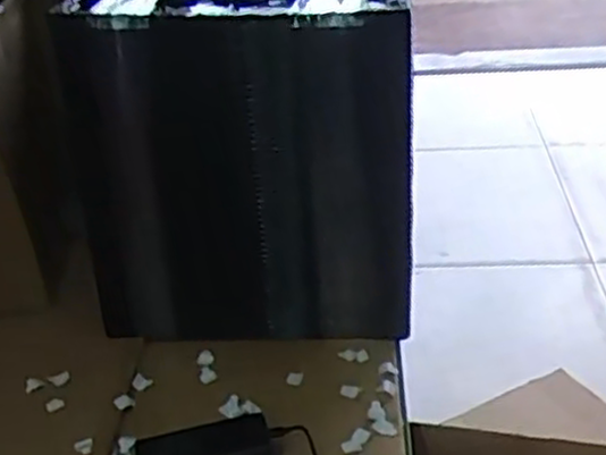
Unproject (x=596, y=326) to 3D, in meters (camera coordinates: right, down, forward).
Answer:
(0.705, 0.237, 2.039)

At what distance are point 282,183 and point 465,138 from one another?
192.9 centimetres

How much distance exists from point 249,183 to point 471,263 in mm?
1450

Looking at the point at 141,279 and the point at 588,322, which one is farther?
the point at 588,322

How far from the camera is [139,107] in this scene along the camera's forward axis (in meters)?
0.87

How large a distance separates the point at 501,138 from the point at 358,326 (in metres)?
1.90

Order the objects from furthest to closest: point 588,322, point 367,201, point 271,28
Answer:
point 588,322
point 367,201
point 271,28

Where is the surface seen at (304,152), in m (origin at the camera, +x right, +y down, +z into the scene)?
(0.002, -0.079, 0.898)

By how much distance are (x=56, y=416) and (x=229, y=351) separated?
0.20m

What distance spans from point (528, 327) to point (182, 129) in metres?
1.37

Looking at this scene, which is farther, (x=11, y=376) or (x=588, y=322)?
(x=588, y=322)

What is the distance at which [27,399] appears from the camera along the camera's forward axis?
925 mm

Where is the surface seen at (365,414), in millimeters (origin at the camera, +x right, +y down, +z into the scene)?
(66, 197, 900)

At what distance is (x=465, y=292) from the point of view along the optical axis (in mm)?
2163

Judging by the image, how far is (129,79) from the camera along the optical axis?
864 mm

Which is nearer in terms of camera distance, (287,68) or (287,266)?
(287,68)

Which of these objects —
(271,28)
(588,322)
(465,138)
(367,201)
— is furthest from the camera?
(465,138)

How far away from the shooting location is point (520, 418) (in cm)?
184.1

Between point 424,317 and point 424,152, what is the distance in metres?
0.77

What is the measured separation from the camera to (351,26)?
0.83m

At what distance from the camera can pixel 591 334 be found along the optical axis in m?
2.02

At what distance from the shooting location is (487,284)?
7.197ft

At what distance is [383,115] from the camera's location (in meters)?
0.88
